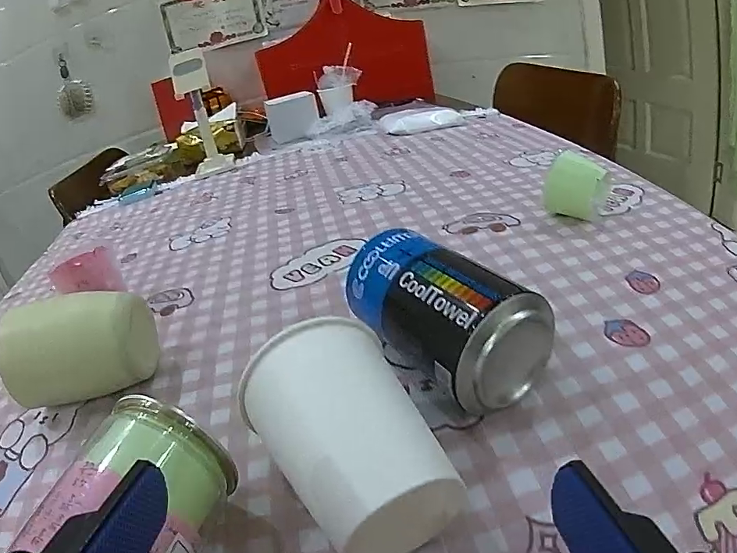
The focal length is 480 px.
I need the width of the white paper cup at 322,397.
58 mm
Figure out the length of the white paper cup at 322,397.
105 mm
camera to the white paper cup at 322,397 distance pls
184 mm
